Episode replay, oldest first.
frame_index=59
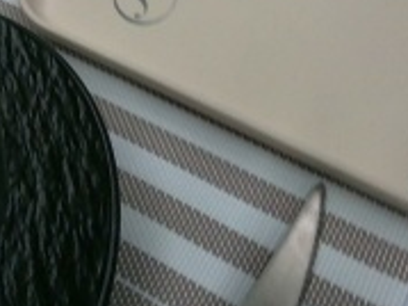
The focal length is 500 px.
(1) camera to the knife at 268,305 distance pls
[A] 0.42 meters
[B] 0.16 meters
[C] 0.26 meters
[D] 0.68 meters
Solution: B
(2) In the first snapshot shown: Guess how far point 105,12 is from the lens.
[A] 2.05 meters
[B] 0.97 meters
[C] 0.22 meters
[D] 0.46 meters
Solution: C
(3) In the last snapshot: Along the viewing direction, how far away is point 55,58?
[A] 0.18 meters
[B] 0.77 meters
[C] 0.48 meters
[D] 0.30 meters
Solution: A
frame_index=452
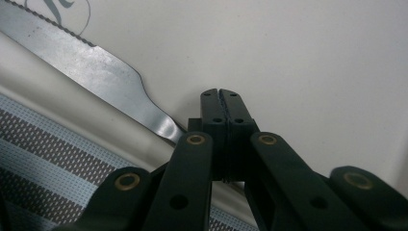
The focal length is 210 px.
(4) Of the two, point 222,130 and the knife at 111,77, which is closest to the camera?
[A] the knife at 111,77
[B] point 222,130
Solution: B
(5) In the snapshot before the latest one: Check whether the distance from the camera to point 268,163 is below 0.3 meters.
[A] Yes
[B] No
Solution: A
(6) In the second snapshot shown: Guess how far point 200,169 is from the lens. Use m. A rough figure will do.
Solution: 0.06 meters.
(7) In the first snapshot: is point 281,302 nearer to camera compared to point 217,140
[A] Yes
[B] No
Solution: A
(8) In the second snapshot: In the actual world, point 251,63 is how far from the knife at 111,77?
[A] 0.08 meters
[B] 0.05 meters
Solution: A
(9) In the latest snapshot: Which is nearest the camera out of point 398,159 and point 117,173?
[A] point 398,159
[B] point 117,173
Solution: B
